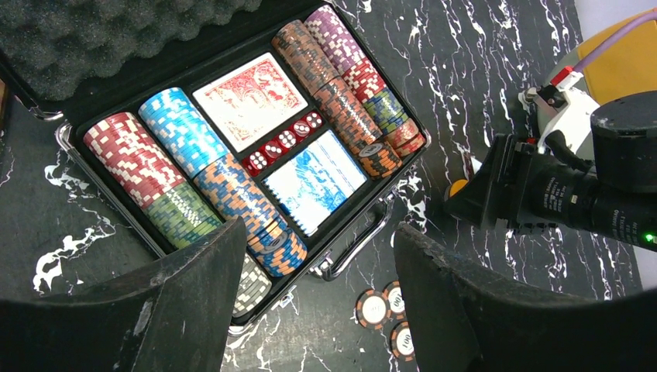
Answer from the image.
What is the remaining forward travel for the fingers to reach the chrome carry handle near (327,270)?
Still 6.6 cm.
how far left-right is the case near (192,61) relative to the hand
My estimate is 10.8 cm left.
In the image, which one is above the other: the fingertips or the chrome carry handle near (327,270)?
In the image, the fingertips are above the chrome carry handle near (327,270).
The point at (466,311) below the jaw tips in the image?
Yes.
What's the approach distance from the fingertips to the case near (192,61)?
Around 18.2 cm to go.
